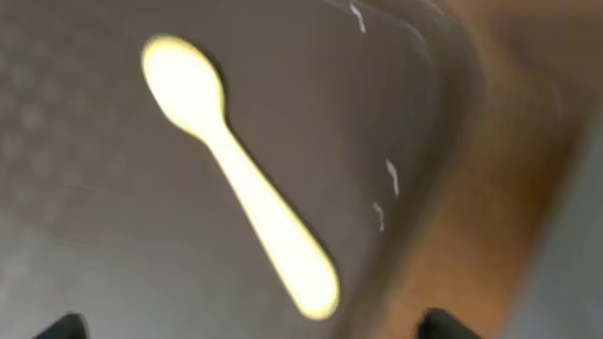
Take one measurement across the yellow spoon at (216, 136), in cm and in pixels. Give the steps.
Real size: about 17.3 cm
Edge pixels: (156, 37), (325, 316)
Size in the image = sqrt((325 - 156)^2 + (316 - 37)^2) = 326 px
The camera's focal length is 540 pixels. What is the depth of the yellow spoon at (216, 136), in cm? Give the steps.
Depth = focal length * real size / size in the image = 540 * 17.3 / 326 = 28.7 cm
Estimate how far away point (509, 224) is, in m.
0.275
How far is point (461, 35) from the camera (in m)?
0.295
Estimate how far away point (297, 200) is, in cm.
27.7
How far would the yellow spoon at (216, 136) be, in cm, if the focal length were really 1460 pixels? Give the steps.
Depth = focal length * real size / size in the image = 1460 * 17.3 / 326 = 77.5 cm
